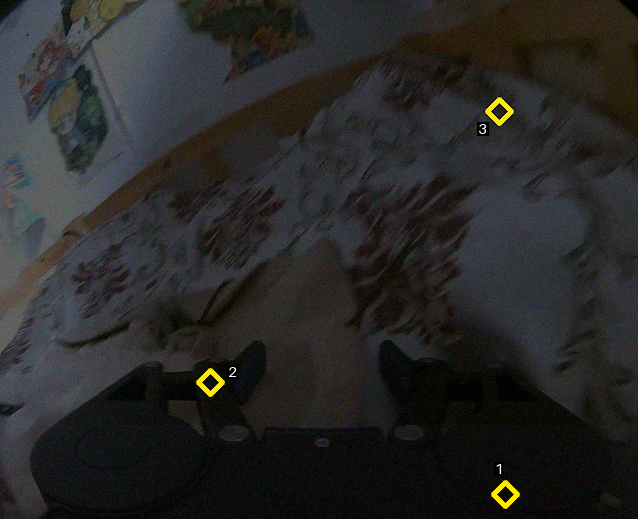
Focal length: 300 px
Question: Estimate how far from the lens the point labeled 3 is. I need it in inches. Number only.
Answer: 9.7

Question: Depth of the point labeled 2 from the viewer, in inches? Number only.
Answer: 3.1

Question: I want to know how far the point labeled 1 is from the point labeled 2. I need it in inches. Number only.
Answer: 3.1

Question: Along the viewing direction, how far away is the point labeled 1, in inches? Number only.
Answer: 1.3

